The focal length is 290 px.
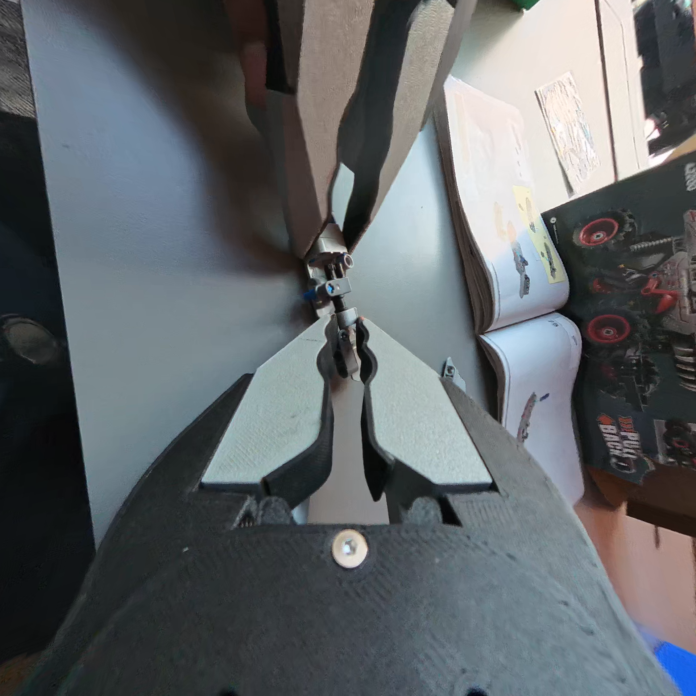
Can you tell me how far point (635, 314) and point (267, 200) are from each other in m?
0.30

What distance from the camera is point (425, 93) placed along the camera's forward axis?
0.12 meters

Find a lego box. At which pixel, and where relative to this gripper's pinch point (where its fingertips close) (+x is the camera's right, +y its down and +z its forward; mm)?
[636, 339], offset (245, 6, 95)

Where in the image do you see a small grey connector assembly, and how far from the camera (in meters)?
(346, 339), 0.150 meters

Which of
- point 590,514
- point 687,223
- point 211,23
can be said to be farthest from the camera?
point 590,514

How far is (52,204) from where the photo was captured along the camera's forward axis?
0.10 meters

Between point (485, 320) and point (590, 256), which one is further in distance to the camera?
point (590, 256)

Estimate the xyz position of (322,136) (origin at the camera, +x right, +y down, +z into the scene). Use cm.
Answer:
(-0.9, -7.6, 10.5)

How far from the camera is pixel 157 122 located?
123 mm

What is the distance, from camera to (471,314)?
225mm

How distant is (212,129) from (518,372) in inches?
9.58

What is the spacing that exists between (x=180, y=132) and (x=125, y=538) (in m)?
0.15

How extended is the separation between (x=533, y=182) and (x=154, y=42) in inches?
12.01

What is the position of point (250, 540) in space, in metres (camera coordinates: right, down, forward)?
(-0.017, 0.033, 0.051)

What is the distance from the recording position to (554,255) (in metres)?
0.27

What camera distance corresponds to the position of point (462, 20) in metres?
0.12

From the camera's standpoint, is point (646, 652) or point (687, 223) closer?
point (646, 652)

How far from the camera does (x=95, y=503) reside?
4.11 inches

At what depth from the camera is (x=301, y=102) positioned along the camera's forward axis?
9.4cm

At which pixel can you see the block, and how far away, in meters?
(330, 244), 0.146 meters
